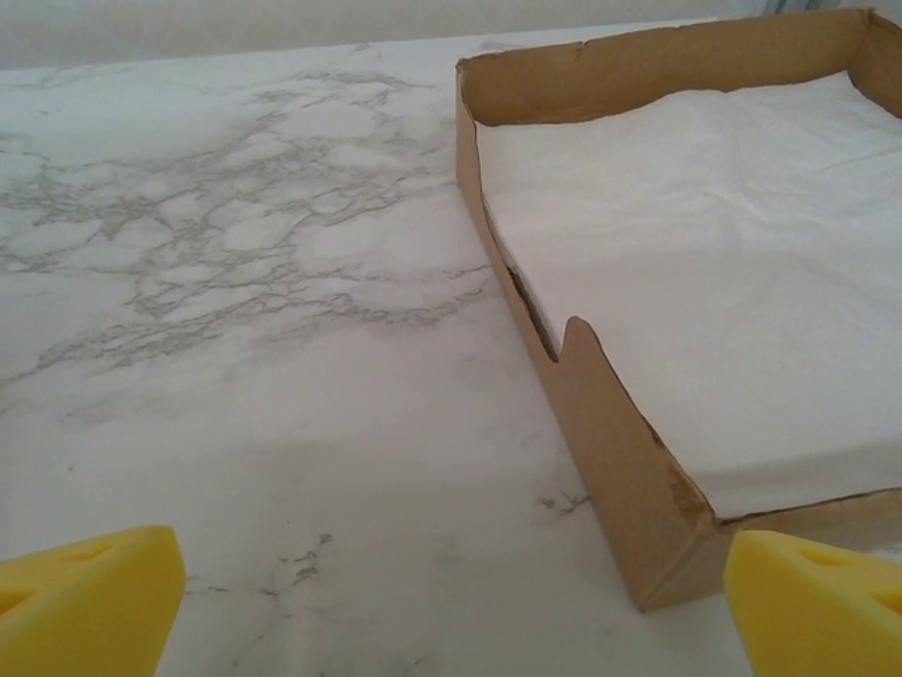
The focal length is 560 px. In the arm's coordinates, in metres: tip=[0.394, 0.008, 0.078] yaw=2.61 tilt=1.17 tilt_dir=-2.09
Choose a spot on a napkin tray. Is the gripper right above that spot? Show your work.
Napkin tray: pixel (606, 437)
Going straight down, the gripper lands at: (462, 653)
Gap right in the image ≈ 0.038 m
Gap up in the image ≈ 0.042 m
Image right, in the arm's axes = (cos(yaw), sin(yaw)) = (cos(2.61), sin(2.61)) = (-0.862, 0.507)
Image up, in the arm's axes = (-sin(yaw), cos(yaw)) = (-0.507, -0.862)
Move = gap right * image right + gap up * image up = 0.038 * (-0.862, 0.507) + 0.042 * (-0.507, -0.862) = (-0.054, -0.017) m
New position = tip + move = (0.394, 0.008) + (-0.054, -0.017) = (0.340, -0.009) m
Distance to move = sqrt((-0.054)^2 + (-0.017)^2) = 0.057 m
Lined up (within 0.02 m)? 0.057 >= 0.02, so no
